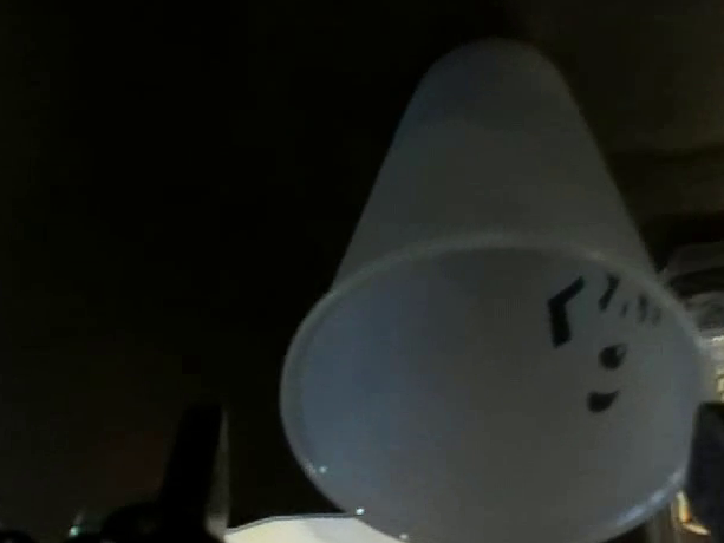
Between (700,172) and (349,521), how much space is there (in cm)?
25.9

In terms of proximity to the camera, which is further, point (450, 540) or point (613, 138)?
point (613, 138)

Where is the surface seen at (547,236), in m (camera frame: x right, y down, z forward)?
(0.036, -0.007, 0.174)

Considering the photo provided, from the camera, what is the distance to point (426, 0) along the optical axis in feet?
1.07

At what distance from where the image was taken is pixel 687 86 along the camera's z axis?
1.093 feet

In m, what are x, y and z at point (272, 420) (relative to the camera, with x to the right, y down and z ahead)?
(-0.048, 0.079, 0.452)

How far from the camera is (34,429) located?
18.83 inches

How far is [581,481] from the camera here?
0.22m

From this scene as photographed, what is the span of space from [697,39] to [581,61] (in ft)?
0.13

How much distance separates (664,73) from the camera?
331mm

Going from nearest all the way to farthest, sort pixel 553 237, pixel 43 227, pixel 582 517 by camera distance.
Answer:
pixel 553 237
pixel 582 517
pixel 43 227

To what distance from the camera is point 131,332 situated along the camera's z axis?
1.410 ft

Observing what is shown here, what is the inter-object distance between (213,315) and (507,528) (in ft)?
0.76

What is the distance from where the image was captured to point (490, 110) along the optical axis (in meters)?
0.26

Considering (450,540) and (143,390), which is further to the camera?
(143,390)

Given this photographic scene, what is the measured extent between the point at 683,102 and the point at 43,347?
12.67 inches

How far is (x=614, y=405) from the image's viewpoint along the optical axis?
226 millimetres
